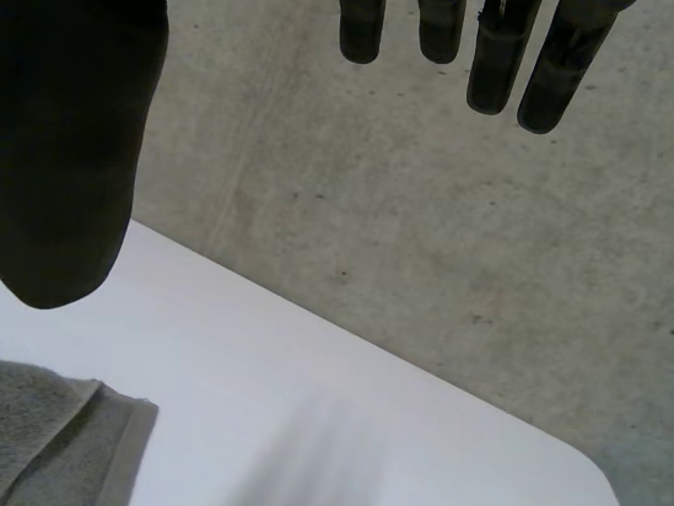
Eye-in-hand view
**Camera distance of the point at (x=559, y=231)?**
64.1 cm.

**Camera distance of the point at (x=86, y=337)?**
49.2 cm.

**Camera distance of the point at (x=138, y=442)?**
39.3 cm.

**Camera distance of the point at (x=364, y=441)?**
50.4 cm.

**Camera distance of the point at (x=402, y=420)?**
56.7 cm.

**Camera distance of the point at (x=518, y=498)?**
51.8 cm.

